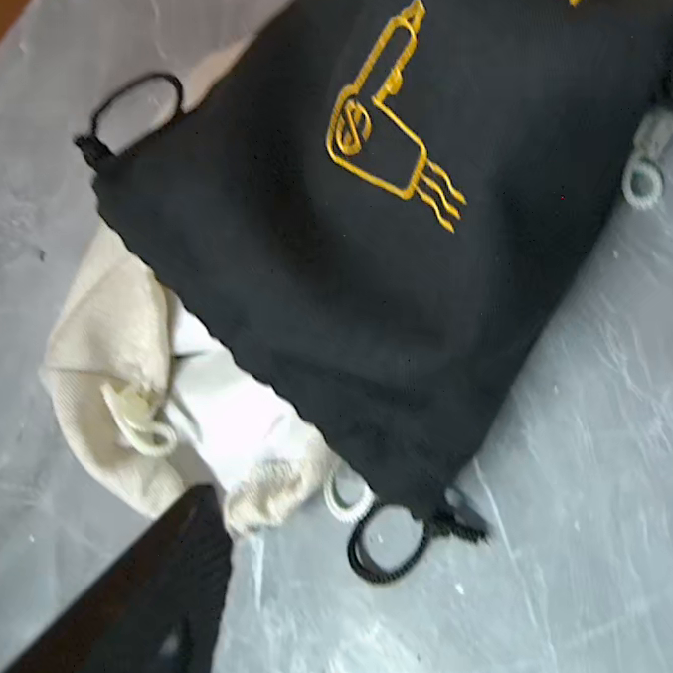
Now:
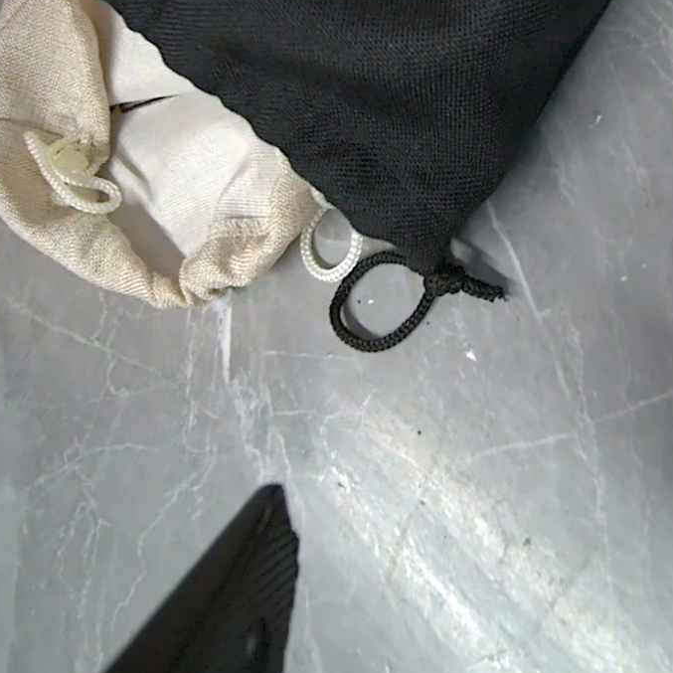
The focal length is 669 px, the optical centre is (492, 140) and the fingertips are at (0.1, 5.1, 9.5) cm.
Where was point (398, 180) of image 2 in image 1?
[404, 451]
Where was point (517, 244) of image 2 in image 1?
[495, 492]
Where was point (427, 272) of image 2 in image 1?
[426, 519]
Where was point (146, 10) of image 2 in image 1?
[226, 328]
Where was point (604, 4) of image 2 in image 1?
[557, 302]
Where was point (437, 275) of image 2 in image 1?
[433, 522]
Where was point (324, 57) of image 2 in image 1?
[354, 367]
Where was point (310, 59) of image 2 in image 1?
[343, 368]
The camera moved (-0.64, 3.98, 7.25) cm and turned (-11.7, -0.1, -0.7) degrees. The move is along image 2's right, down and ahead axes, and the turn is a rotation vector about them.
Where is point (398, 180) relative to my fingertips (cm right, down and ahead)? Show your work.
In image 1: (404, 451)
Lens distortion: small, but non-square pixels can throw off triangulation
Depth: about 17.3 cm
Right of the camera = (x - centre x) * depth / focal length = (398 - 492) * 17.3 / 669 = -2.4 cm
Down from the camera = (y - centre y) * depth / focal length = (180 - 140) * 17.3 / 669 = 1.0 cm
From the fingertips = (right, down, depth) - fingertips = (-2.4, 1.0, 17.3) - (0.1, 5.1, 9.5) = (-2.5, -4.1, 7.8) cm
Between the fingers? no
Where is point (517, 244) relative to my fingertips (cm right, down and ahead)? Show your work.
In image 1: (495, 492)
Lens distortion: small, but non-square pixels can throw off triangulation
Depth: about 18.6 cm
Right of the camera: about 0.7 cm
Down from the camera: about 2.7 cm
From the fingertips = (right, down, depth) - fingertips = (0.7, 2.7, 18.6) - (0.1, 5.1, 9.5) = (0.6, -2.4, 9.1) cm
Between the fingers? no
